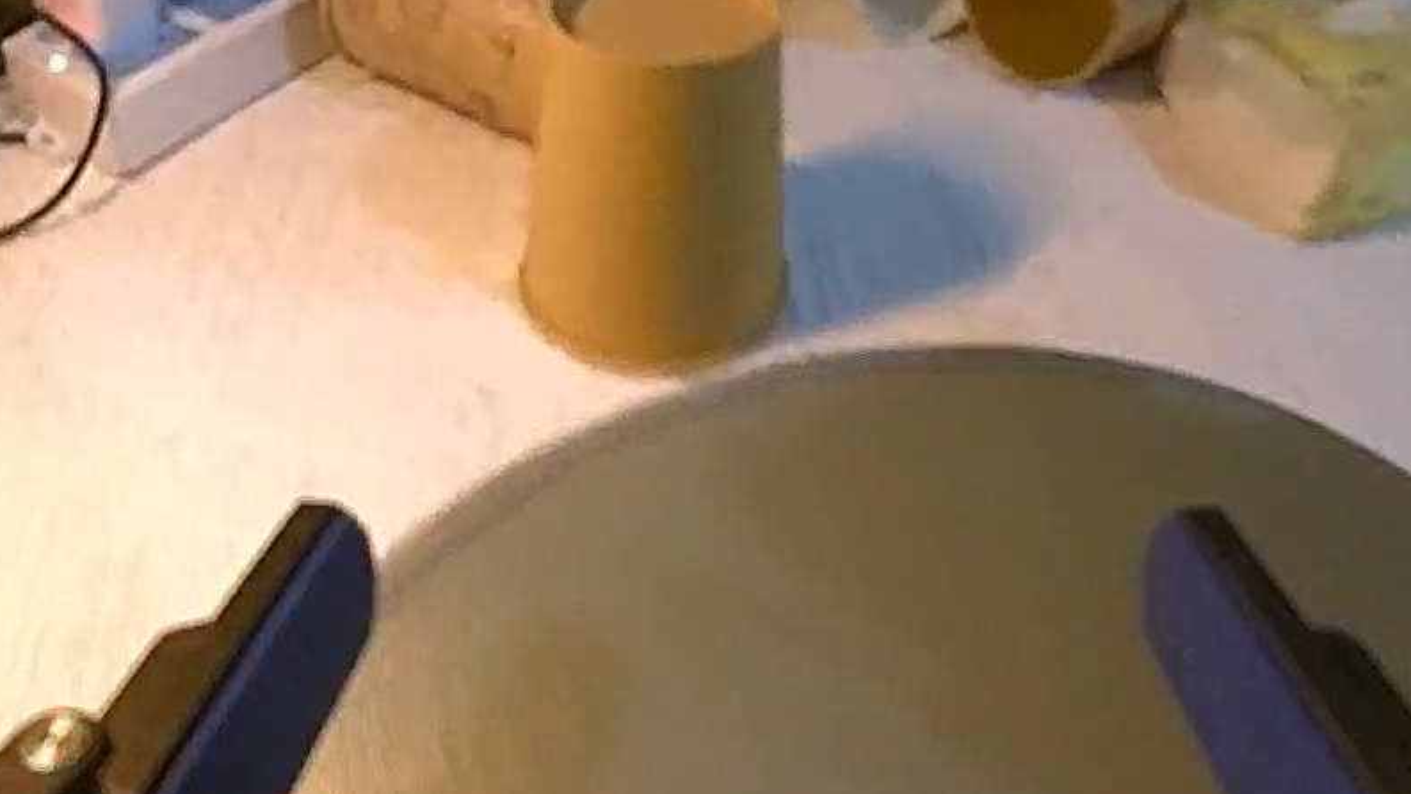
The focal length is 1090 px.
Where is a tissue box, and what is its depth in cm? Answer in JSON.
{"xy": [1324, 114], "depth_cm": 30.2}
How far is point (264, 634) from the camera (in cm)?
8.6
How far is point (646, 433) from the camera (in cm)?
24.0
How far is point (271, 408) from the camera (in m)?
0.23
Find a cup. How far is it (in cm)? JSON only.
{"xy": [662, 121], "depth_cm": 22.5}
